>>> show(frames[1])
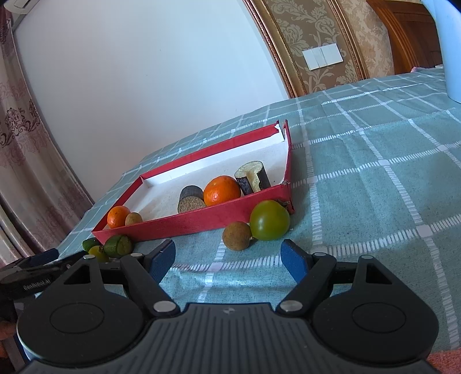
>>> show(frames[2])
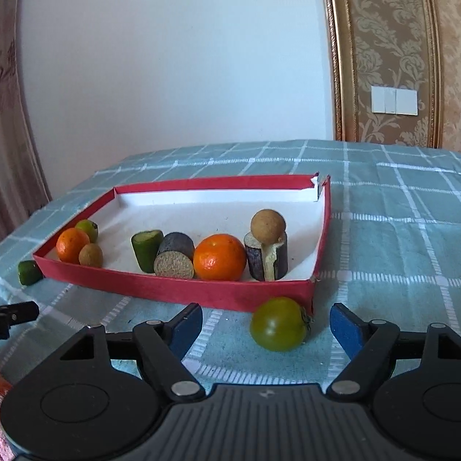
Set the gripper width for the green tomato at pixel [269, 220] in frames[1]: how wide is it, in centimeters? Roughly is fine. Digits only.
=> 3
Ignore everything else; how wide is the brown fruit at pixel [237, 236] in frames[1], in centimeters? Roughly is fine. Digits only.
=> 3
